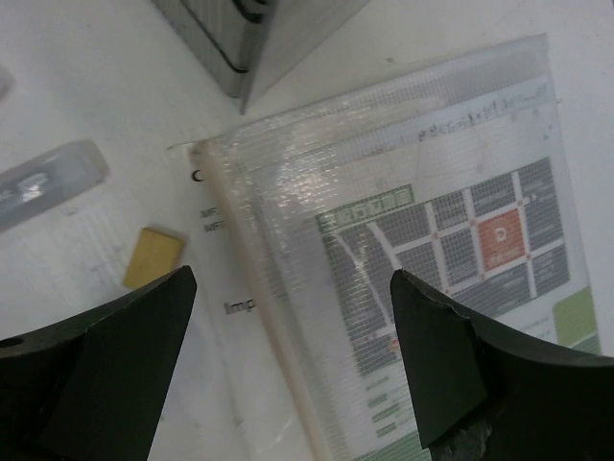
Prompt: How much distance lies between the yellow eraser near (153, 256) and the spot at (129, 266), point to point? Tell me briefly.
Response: It's about 1.4 cm.

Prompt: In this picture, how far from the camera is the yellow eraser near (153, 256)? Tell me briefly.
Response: Maybe 20.1 cm.

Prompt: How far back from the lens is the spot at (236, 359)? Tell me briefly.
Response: Close to 22.7 cm.

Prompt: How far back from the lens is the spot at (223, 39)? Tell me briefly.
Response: Roughly 14.9 cm.

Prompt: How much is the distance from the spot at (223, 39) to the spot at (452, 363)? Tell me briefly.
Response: It comes to 14.2 cm.

